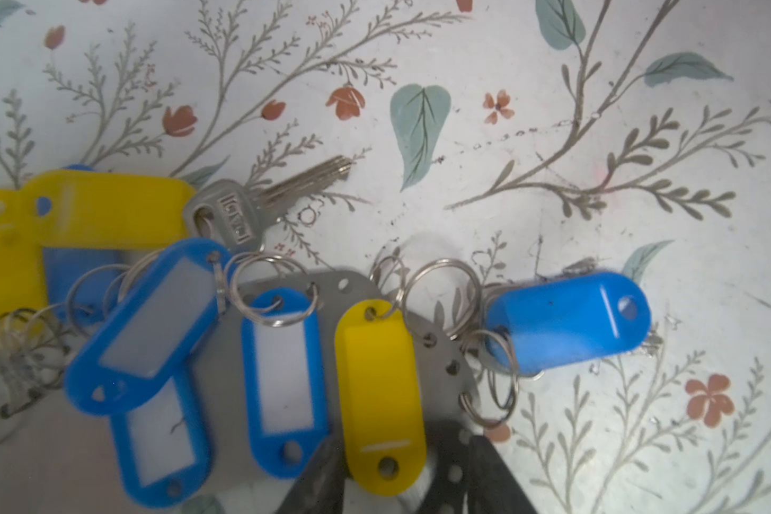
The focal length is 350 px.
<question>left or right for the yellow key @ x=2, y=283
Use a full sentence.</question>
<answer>Relative to the gripper, the yellow key @ x=2, y=283 is on the left.</answer>
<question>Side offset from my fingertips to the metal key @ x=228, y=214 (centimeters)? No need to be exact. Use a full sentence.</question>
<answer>The left/right displacement of the metal key @ x=228, y=214 relative to the tool tip is 5 centimeters to the left.</answer>
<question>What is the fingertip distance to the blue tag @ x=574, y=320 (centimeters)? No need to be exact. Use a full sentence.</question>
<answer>The distance separating the blue tag @ x=574, y=320 from the fingertips is 6 centimeters.</answer>
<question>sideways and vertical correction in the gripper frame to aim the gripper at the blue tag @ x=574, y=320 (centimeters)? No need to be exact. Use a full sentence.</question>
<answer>The alignment correction needed for the blue tag @ x=574, y=320 in the gripper's own frame is 5 centimeters to the right and 3 centimeters up.</answer>
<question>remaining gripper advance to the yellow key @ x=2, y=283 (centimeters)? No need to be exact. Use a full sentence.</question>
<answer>The forward distance from the fingertips along the gripper's axis to the yellow key @ x=2, y=283 is 3 centimeters.</answer>
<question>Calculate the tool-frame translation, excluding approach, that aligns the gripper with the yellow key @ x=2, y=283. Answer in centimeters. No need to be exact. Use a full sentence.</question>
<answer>The in-plane displacement from the gripper axis to the yellow key @ x=2, y=283 amounts to 12 centimeters to the left and 3 centimeters up.</answer>
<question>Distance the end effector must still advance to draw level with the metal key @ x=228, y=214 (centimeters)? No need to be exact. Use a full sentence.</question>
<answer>The metal key @ x=228, y=214 lies ahead of the gripper tips, along the gripper axis, by 4 centimeters.</answer>
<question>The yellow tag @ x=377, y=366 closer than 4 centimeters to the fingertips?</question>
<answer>Yes.</answer>
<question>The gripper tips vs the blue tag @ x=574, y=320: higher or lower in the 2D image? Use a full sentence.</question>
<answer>In the 2D image, the gripper tips appear lower than the blue tag @ x=574, y=320.</answer>
